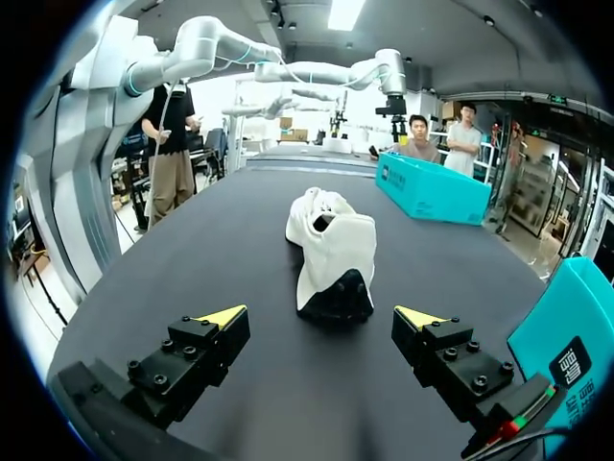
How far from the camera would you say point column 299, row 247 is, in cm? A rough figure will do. 35 centimeters
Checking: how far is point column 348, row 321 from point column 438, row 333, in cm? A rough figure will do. 16 centimeters
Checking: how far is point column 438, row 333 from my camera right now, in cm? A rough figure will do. 6 centimeters
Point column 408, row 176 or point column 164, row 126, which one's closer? point column 408, row 176
